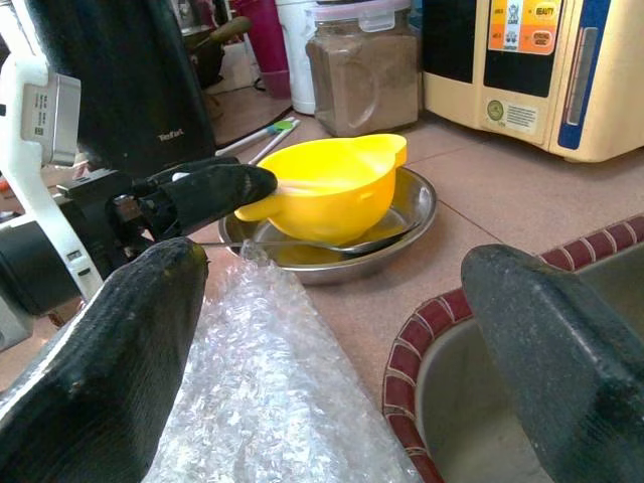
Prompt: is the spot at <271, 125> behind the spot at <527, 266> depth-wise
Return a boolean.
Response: True

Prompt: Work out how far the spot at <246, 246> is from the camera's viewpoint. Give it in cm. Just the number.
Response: 23.4

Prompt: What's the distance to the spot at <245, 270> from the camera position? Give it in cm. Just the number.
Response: 21.7

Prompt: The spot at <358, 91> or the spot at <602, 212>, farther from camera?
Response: spot at <358, 91>

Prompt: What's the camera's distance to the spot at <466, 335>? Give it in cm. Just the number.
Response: 25.0

